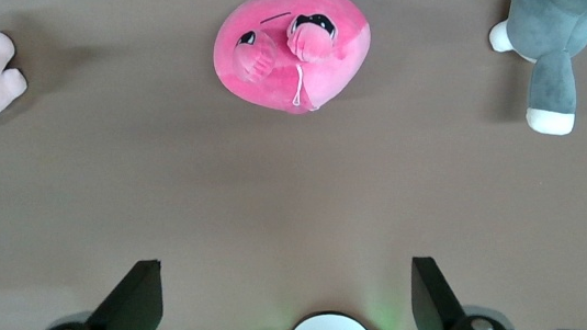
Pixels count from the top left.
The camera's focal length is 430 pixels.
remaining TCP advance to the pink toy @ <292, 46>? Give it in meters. 0.255 m.
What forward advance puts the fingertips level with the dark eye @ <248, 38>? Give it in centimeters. 26.0 cm.
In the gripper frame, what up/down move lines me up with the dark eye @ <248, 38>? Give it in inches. 4.0 in up.
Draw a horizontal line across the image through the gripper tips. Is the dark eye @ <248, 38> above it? Yes.
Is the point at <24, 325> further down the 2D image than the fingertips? Yes.
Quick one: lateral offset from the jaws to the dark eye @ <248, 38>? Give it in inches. 2.0 in left.
